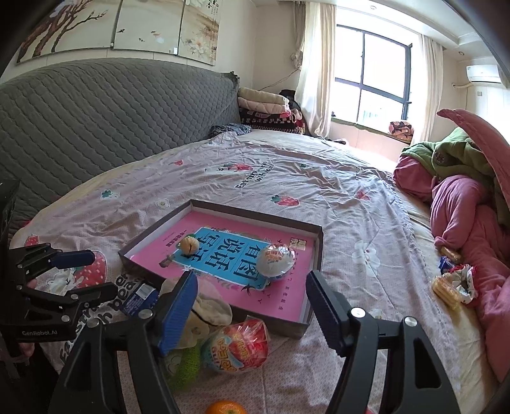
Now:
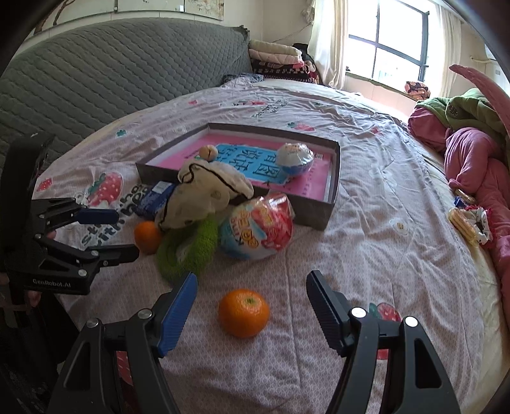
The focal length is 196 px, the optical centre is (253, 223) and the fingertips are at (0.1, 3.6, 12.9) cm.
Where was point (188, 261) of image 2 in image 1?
[177, 381]
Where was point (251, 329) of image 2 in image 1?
out of view
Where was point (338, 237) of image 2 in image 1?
[313, 347]
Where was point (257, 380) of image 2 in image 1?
out of view
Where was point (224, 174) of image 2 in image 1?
[203, 312]
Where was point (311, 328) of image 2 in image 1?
out of view
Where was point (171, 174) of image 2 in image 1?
[154, 278]
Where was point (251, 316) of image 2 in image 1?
out of view
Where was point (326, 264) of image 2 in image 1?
[299, 375]
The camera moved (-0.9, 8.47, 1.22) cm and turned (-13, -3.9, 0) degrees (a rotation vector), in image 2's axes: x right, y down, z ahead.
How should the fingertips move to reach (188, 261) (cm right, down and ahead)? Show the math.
Same point in image 1: (177, 381)
Lens distortion: too large to triangulate
Depth ≈ 15.3 cm
Right of the camera ≈ -5.3 cm
Down from the camera ≈ 3.1 cm
Offset = (right, down, depth) − fingertips = (-5.3, 3.1, 15.3) − (0.1, 3.6, 12.9) = (-5.4, -0.5, 2.4) cm
Between the fingers? no
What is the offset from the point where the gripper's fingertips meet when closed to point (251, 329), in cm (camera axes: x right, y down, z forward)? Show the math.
Same point in image 1: out of view, so can't triangulate
Depth ≈ 12.7 cm
Right of the camera ≈ -0.1 cm
Down from the camera ≈ 7.7 cm
Offset = (right, down, depth) − fingertips = (-0.1, 7.7, 12.7) − (0.1, 3.6, 12.9) = (-0.2, 4.1, -0.2) cm
Between the fingers? no
